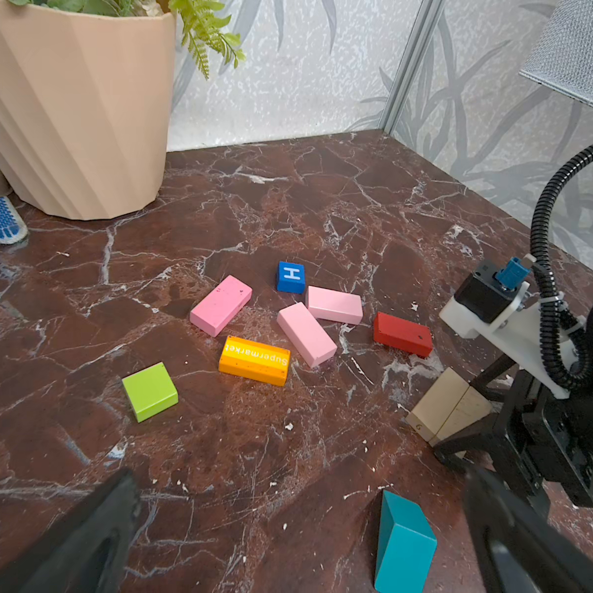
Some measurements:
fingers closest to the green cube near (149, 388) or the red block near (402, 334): the green cube
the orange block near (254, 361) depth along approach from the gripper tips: 0.17 m
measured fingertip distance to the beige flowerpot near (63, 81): 0.32 m
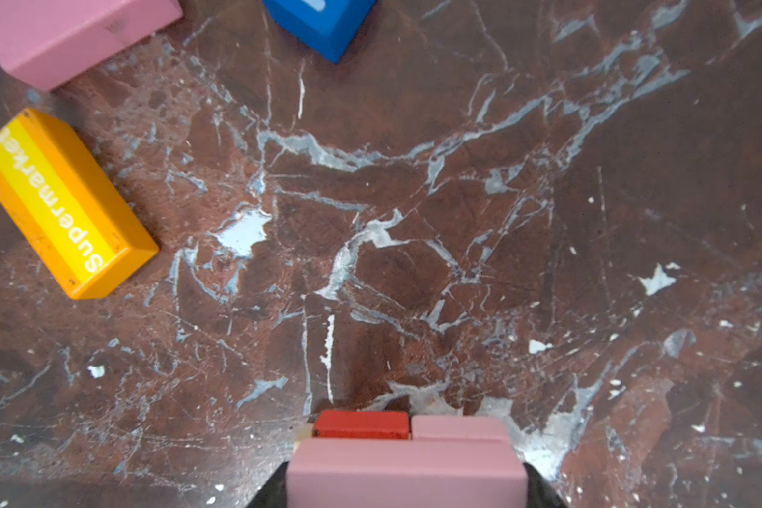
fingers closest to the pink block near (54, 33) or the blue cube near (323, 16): the blue cube
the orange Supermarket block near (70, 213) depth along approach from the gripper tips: 0.05 m
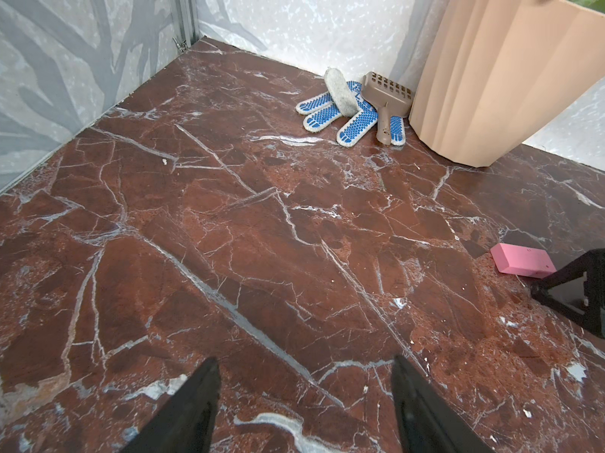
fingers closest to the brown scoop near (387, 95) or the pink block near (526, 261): the pink block
